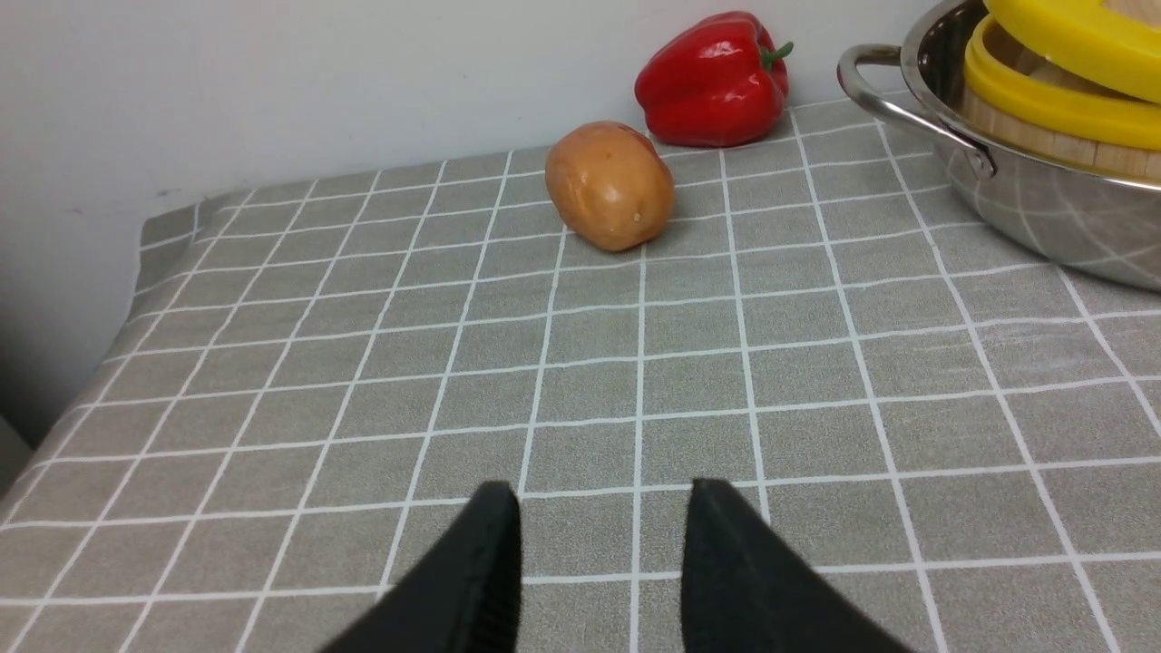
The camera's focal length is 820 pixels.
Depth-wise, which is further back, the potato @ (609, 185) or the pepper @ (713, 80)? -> the pepper
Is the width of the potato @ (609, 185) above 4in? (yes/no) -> no
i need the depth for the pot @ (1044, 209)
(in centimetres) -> approximately 33.3cm
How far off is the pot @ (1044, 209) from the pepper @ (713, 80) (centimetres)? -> approximately 20.3cm
